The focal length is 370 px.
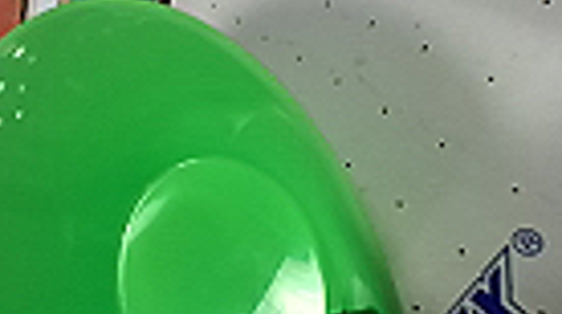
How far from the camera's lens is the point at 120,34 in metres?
0.129

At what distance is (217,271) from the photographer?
0.173 metres

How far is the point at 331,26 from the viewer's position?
150 mm

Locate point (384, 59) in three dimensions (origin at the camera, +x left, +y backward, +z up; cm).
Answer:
(-3.8, -13.4, 3.6)

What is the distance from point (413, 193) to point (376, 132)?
2.6 centimetres

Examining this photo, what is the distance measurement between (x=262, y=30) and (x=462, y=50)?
92 mm

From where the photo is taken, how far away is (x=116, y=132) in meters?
0.176

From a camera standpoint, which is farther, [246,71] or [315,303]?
[315,303]

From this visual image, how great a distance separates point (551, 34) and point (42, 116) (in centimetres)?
19.2

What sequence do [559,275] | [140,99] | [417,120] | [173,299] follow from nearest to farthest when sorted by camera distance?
1. [559,275]
2. [417,120]
3. [140,99]
4. [173,299]

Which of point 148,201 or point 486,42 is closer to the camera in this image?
point 486,42

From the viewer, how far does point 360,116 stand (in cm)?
13.8

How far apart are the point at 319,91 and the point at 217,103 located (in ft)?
0.136

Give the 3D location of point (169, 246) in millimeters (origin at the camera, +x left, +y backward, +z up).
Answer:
(56, -188, -46)

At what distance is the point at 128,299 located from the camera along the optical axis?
19.7cm

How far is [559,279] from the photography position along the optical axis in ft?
0.315

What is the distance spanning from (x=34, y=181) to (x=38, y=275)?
4.7 centimetres

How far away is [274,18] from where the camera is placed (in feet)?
0.559

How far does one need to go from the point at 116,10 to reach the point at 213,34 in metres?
0.036

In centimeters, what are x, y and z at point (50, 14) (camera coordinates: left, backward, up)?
(7.9, -13.1, 4.9)

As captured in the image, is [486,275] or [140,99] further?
[140,99]

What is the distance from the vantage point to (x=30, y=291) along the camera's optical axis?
0.599 feet

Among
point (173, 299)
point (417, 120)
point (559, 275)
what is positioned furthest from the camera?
point (173, 299)
